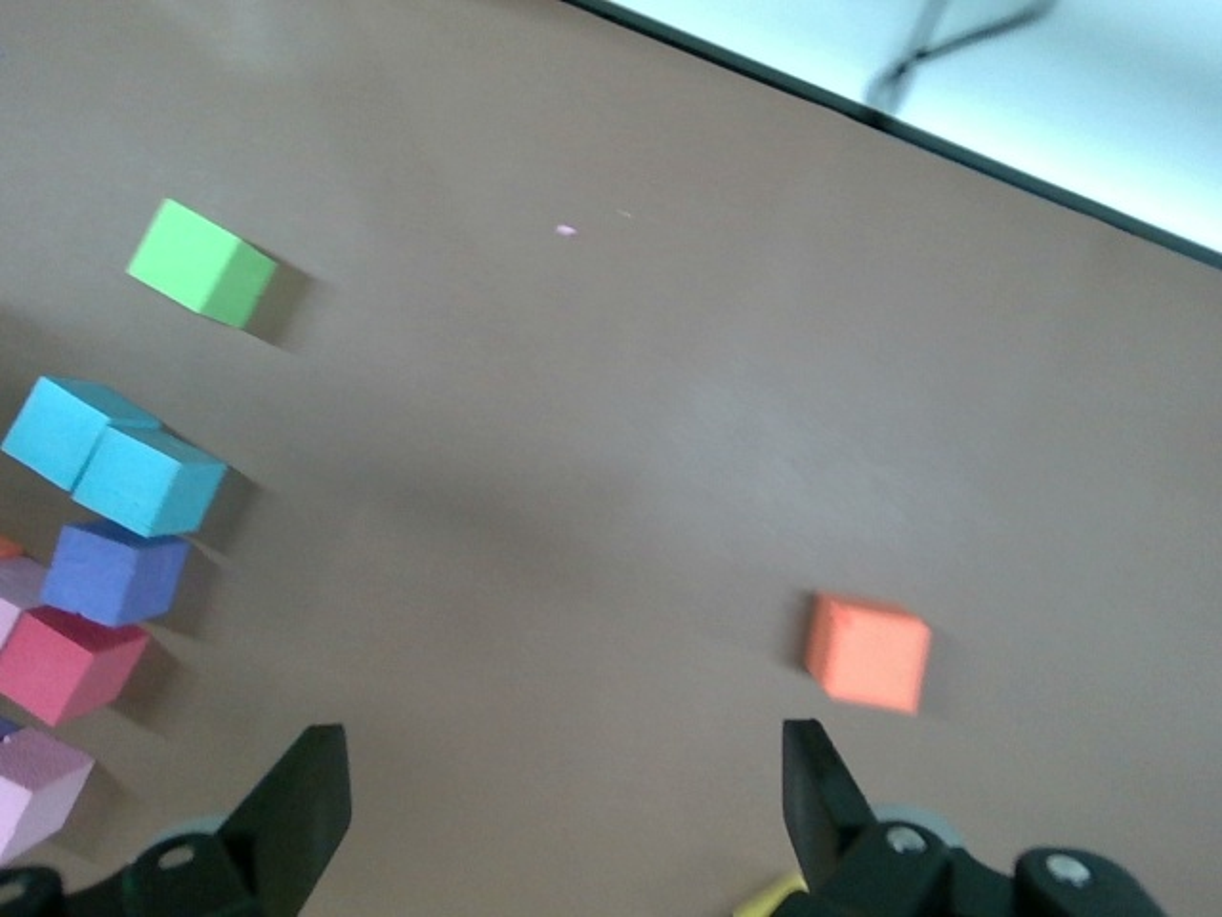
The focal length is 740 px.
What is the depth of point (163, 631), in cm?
57.7
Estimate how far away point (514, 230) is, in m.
0.565
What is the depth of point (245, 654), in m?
0.574
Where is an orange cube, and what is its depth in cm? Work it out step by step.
Position in the image: (867, 650)
Edges: (807, 642), (924, 663)
Span in the image = √((924 − 807)² + (663 − 642)²) = 119 px
Physical span ≈ 8.1 cm
Depth = focal length × physical span ÷ span in the image = 740 × 8.1 ÷ 119 = 50.4 cm
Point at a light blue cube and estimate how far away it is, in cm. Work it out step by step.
Position in the image: (52, 438)
Edges: (49, 480), (107, 388)
Span in the image = √((107 − 49)² + (480 − 388)²) = 109 px
Physical span ≈ 8.0 cm
Depth = focal length × physical span ÷ span in the image = 740 × 8.0 ÷ 109 = 54.3 cm
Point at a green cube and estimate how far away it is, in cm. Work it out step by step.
Position in the image: (188, 258)
Edges: (181, 303), (223, 229)
Span in the image = √((223 − 181)² + (303 − 229)²) = 85 px
Physical span ≈ 5.9 cm
Depth = focal length × physical span ÷ span in the image = 740 × 5.9 ÷ 85 = 51.4 cm
